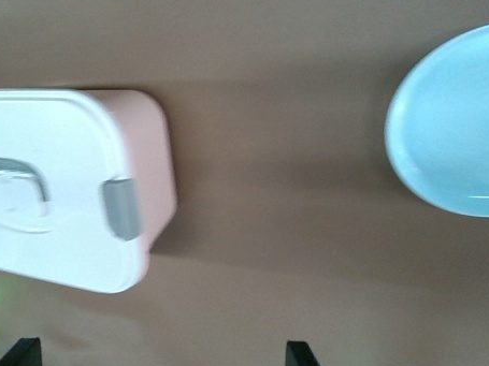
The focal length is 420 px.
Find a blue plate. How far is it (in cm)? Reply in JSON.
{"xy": [472, 134], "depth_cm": 40.2}
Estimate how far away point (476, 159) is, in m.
0.409
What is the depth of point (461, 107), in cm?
39.6
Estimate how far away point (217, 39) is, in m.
0.469
